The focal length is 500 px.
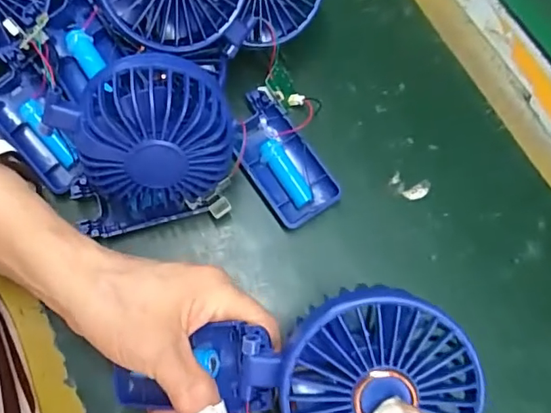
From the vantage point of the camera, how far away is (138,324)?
0.219 metres

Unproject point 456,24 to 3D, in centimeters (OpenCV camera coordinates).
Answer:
(13.2, -13.4, 38.0)

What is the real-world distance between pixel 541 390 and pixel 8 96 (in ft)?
1.291

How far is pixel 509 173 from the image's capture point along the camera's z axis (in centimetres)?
35.2

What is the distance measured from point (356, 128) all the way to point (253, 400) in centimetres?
20.0

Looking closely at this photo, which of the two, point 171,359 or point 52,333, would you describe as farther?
point 52,333

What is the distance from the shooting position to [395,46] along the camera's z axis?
375 millimetres

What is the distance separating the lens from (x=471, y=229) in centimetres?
34.0

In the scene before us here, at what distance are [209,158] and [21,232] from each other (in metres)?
0.103

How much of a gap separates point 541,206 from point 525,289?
0.058 metres

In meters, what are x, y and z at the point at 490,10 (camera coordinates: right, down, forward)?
(0.159, -0.146, 0.386)

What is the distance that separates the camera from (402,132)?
355mm

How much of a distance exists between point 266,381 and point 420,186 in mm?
182

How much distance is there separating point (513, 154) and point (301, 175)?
0.148m

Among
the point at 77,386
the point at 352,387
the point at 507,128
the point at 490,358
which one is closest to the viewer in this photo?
the point at 352,387

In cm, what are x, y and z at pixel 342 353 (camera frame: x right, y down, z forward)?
(2.8, 6.3, 21.6)

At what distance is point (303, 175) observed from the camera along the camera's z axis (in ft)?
1.092

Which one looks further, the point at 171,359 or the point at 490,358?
the point at 490,358

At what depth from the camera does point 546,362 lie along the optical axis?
329 millimetres

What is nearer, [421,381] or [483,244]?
[421,381]

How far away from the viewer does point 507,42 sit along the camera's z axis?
379mm

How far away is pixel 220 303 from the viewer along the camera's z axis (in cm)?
24.2

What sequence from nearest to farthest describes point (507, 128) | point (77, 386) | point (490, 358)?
point (77, 386) < point (490, 358) < point (507, 128)
